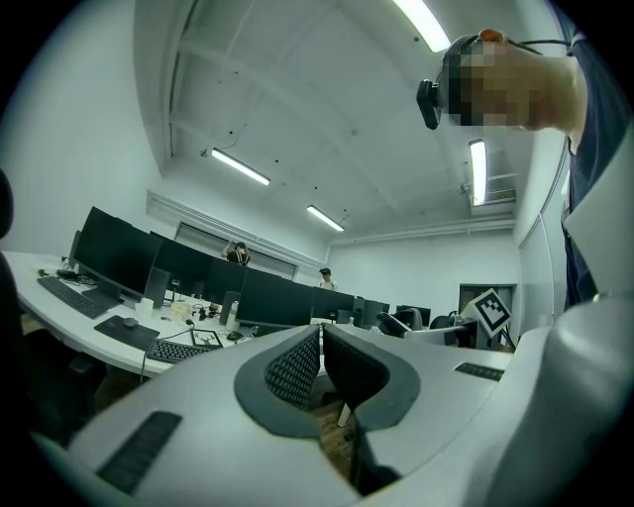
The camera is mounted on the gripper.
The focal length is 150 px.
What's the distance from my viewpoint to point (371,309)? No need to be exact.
176 centimetres

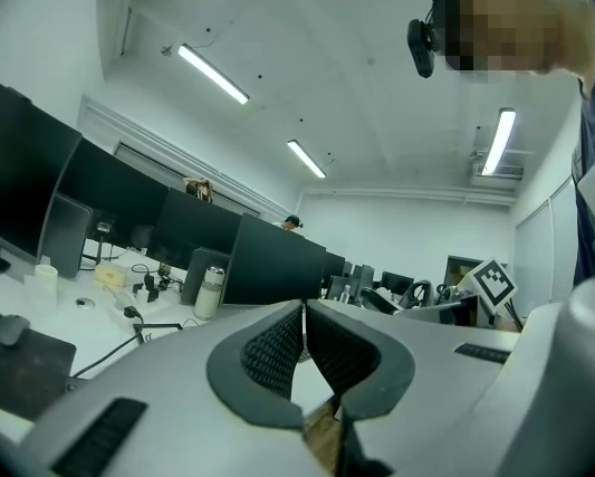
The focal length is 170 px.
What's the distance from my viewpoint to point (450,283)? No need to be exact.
240 centimetres

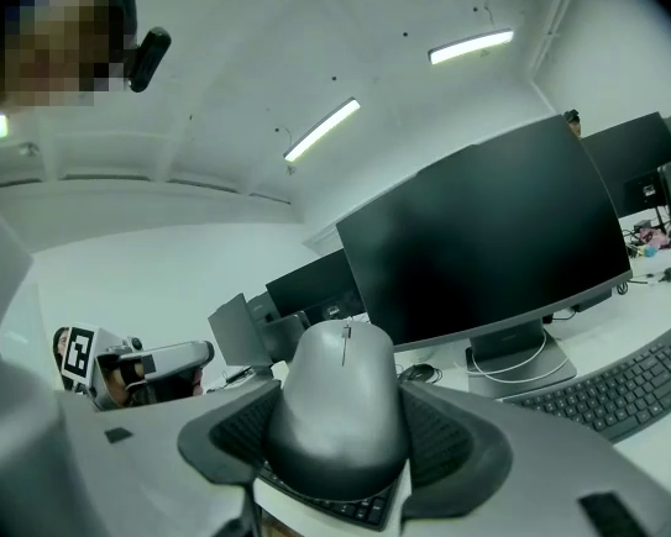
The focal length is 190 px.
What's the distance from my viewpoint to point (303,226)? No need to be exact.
393 centimetres

